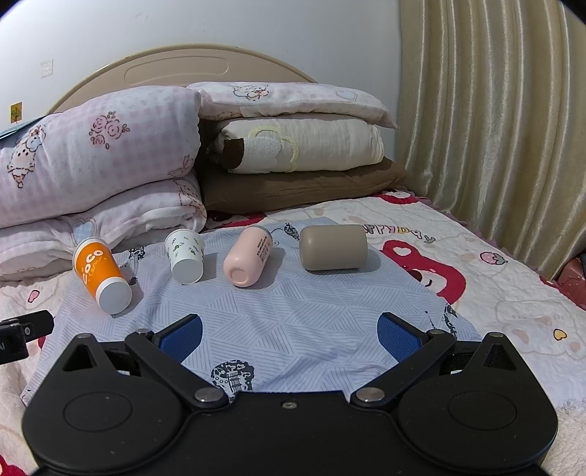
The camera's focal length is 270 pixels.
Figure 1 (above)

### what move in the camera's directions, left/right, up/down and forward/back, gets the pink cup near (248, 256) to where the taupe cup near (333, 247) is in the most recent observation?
Right by 13.4 centimeters / up by 1.4 centimeters / forward by 2.5 centimeters

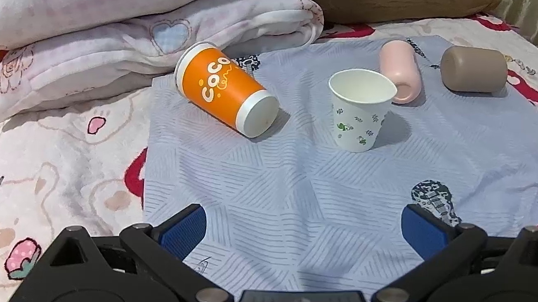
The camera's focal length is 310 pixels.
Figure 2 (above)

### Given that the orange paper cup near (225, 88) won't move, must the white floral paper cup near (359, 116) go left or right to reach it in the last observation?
Left

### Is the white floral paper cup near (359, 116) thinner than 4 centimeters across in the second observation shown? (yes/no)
No

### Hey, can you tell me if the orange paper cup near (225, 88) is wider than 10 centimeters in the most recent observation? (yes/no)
No

